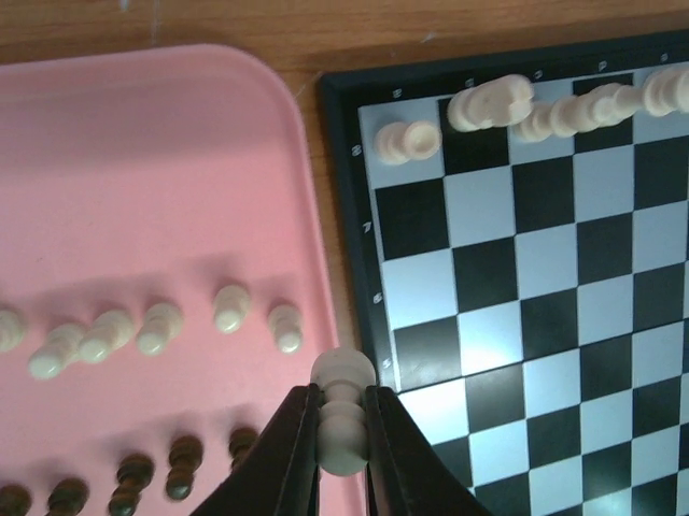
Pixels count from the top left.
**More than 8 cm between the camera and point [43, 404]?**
yes

